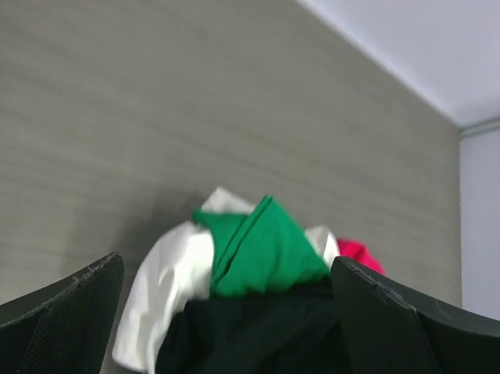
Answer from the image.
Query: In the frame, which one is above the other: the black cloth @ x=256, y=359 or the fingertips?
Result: the fingertips
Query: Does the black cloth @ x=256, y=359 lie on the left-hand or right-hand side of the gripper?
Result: right
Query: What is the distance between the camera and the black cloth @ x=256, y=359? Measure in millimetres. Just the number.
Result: 270
